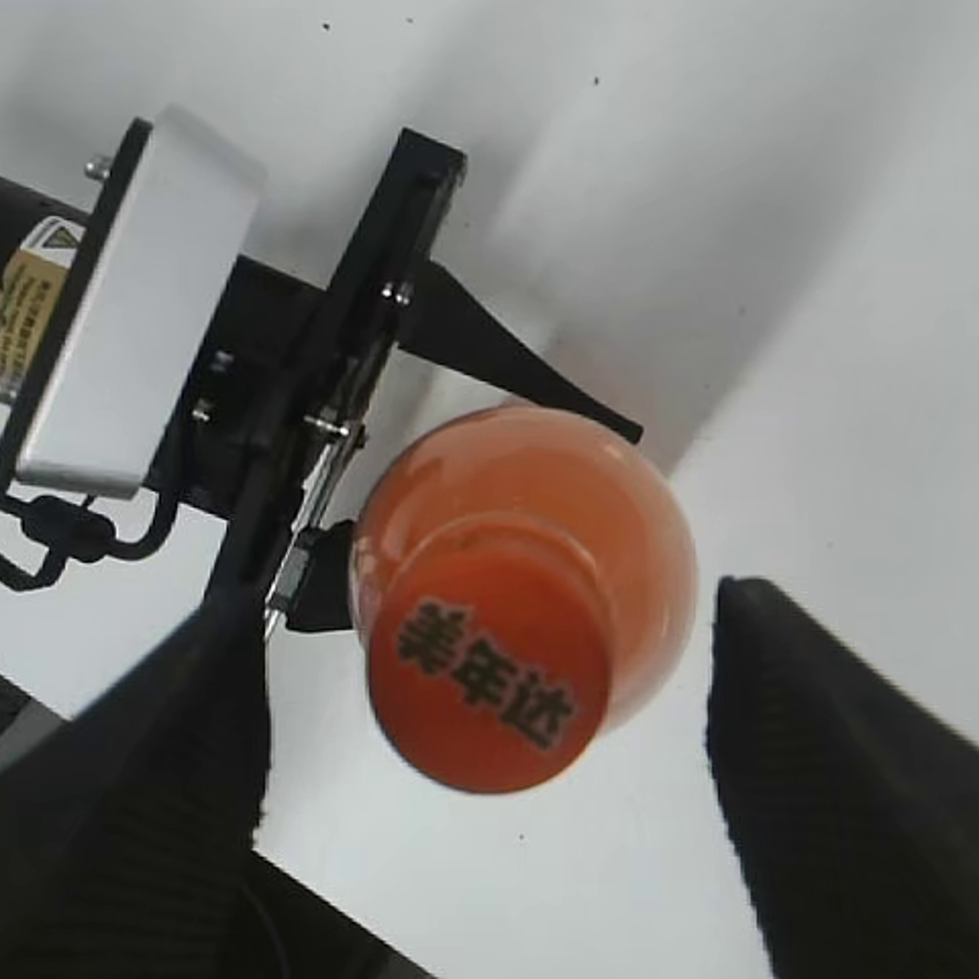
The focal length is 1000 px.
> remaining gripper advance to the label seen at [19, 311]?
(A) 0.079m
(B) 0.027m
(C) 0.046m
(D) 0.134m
D
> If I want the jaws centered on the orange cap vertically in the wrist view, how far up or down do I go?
0.010m up
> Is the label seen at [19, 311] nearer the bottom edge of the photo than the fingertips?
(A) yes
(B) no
B
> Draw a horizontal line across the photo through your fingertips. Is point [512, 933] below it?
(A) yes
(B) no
A
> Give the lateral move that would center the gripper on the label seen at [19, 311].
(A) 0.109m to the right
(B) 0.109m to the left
B
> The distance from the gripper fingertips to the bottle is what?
0.017m
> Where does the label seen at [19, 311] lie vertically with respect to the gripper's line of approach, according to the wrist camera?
0.005m up
